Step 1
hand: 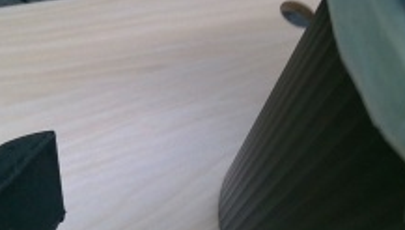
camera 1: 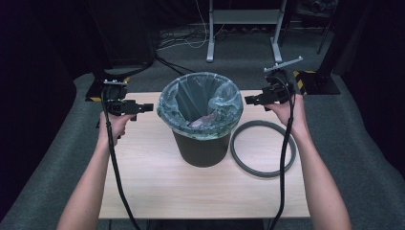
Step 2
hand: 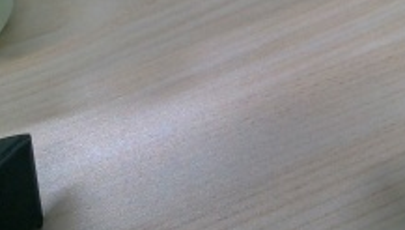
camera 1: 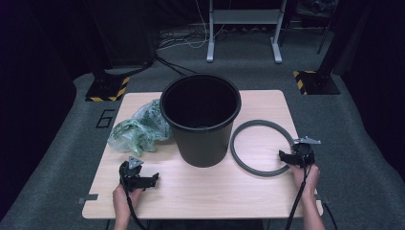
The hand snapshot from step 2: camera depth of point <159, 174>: 10.4 cm
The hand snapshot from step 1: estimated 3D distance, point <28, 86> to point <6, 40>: 6.0 cm
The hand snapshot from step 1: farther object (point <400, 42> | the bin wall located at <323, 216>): the bin wall located at <323, 216>
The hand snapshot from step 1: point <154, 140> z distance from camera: 36.5 cm
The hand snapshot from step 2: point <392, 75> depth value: 11.7 cm
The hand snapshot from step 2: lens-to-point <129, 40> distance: 12.2 cm
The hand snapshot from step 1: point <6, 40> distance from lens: 38.6 cm
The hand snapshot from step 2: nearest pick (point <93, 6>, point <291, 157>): point <291, 157>
